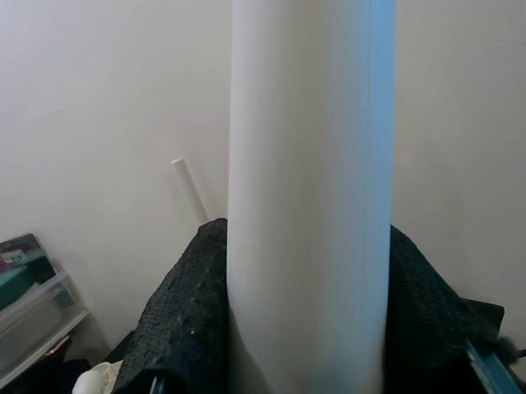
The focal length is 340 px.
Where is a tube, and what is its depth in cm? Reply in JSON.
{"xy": [311, 198], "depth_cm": 5.7}
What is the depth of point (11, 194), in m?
0.781
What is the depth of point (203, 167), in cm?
63.2
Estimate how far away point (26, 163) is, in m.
0.765
